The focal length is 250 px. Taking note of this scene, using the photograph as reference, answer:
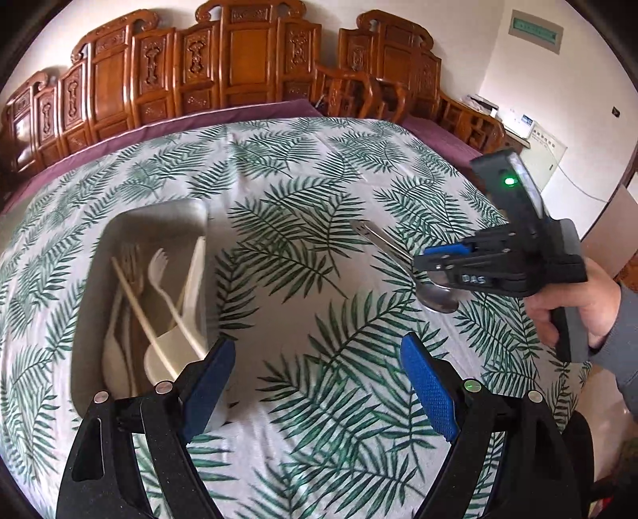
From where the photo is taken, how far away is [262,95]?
3.023ft

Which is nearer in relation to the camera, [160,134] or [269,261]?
[269,261]

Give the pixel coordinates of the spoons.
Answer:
[437, 298]

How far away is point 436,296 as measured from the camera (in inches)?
9.57

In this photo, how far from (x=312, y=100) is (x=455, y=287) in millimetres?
1187

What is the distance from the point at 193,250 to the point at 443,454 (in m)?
0.314

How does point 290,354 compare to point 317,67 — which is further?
point 317,67

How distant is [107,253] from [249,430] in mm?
213

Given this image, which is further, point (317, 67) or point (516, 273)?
point (317, 67)

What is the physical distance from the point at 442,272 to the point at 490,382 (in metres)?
0.131

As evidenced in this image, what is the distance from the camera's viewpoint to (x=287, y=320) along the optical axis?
0.211 metres

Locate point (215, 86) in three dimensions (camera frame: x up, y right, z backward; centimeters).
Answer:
(84.7, -47.4, -81.1)

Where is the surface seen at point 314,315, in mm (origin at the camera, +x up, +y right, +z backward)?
(-40, -4, -218)

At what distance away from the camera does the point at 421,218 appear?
1.093ft

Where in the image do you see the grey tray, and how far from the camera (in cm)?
[160, 212], 21.2 cm

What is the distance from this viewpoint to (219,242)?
25.4 centimetres

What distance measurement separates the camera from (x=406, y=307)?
235 mm

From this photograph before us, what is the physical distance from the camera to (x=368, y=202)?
0.333m

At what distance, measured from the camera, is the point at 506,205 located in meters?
0.126
